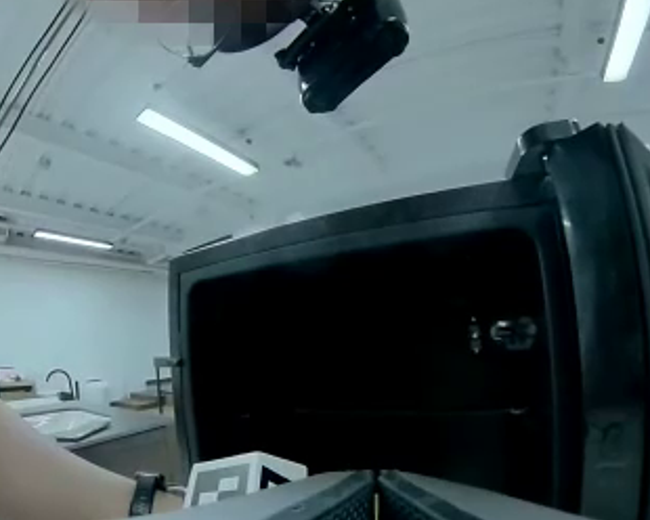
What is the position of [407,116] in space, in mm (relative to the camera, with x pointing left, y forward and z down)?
(-718, 2794, -1341)

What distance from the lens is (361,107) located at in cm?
270.9

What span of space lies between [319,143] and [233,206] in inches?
71.01

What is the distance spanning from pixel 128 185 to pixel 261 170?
5.264ft

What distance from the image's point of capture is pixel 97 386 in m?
4.472

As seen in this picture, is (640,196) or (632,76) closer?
(640,196)

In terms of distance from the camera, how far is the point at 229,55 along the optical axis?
2.083 metres

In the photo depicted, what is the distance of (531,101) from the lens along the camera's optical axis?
238.8 cm

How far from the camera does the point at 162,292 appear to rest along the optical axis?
5.720 metres

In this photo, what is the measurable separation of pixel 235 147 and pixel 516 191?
3.352 m

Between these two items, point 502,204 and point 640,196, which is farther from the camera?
point 502,204

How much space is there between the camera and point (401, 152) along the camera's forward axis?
3382 mm

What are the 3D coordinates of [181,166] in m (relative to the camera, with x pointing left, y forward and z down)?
(1.583, 3.458, -1.045)

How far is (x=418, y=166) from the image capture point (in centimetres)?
367.8

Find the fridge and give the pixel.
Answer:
(386, 338)

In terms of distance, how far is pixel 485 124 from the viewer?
110.69 inches

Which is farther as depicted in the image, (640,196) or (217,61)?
(217,61)

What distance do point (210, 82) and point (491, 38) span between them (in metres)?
2.027
